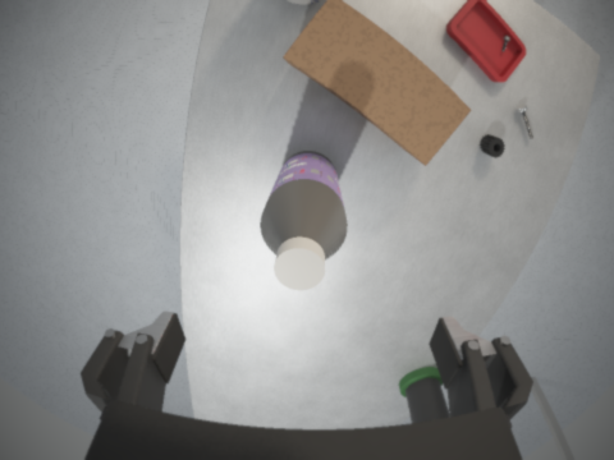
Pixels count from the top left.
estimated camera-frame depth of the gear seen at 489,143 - 0.280 m
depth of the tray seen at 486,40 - 0.239 m
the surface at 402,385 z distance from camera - 0.486 m
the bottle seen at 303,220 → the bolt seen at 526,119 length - 0.309 m
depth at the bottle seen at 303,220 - 0.187 m
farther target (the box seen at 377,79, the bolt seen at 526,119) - the bolt
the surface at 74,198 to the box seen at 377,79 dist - 1.380 m
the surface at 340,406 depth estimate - 0.550 m
